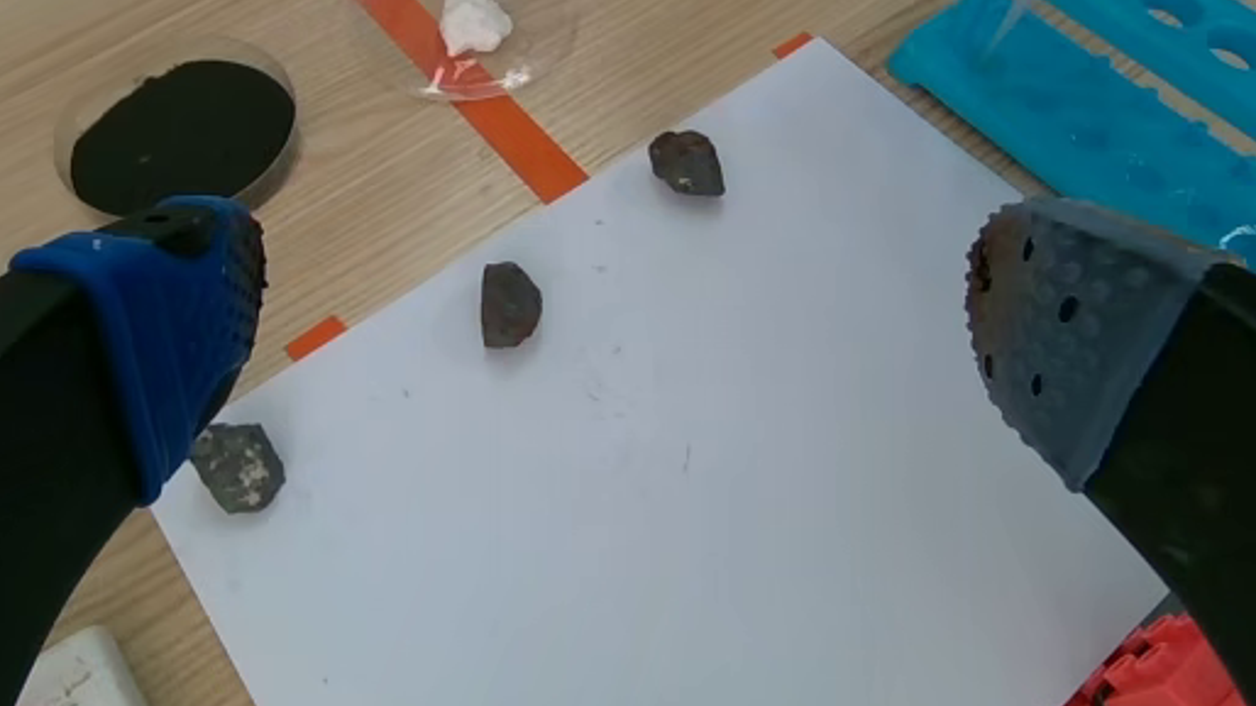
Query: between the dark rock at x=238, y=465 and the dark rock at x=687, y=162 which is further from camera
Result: As for the dark rock at x=238, y=465 and the dark rock at x=687, y=162, the farther away is the dark rock at x=687, y=162.
